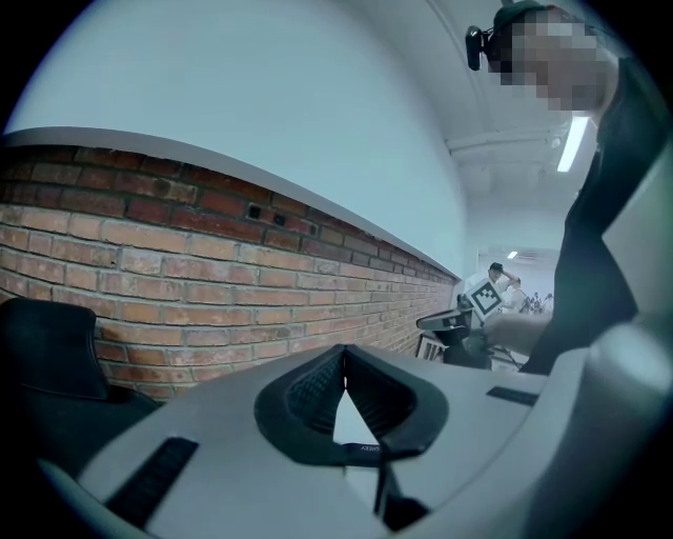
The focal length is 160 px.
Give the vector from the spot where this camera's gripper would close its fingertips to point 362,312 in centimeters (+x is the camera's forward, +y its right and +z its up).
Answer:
(64.0, 10.9, -15.7)

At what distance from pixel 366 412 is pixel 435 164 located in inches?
58.22

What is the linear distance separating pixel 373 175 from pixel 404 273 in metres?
0.706

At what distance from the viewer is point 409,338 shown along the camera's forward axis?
1247mm

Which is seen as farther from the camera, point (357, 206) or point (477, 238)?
point (477, 238)

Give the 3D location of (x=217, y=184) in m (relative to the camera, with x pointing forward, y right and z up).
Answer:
(0.317, -0.306, 0.212)

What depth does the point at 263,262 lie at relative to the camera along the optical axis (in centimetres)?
42.8

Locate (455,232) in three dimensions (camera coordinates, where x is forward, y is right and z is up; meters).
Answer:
(1.610, 1.393, 0.434)

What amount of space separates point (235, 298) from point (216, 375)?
0.800ft

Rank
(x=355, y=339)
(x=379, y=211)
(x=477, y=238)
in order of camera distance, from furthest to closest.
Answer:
(x=477, y=238)
(x=355, y=339)
(x=379, y=211)

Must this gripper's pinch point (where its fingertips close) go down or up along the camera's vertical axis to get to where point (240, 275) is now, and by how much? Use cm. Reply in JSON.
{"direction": "up", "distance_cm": 3.6}

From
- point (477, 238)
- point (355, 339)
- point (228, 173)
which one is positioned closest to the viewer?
point (228, 173)

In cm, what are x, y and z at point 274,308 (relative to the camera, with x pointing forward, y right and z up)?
(46.2, -19.4, -12.4)

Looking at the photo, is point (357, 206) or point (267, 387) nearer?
point (267, 387)

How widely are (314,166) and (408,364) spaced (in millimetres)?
411

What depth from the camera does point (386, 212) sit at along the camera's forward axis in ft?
1.830

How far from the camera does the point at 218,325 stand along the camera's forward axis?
352mm

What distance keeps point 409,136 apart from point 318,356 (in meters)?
1.048

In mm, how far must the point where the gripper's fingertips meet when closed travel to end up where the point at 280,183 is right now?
359

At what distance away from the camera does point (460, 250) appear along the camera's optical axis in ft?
6.340

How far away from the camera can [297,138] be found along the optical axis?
30.0 cm

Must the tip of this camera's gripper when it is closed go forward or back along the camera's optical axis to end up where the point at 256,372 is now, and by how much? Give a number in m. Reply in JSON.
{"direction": "back", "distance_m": 0.041}

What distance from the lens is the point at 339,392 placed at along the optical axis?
9.4cm

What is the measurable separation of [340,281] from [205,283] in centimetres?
45.5

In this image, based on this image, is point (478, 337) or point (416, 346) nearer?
point (478, 337)

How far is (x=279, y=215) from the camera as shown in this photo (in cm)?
44.2

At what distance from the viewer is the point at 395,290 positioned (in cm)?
95.7
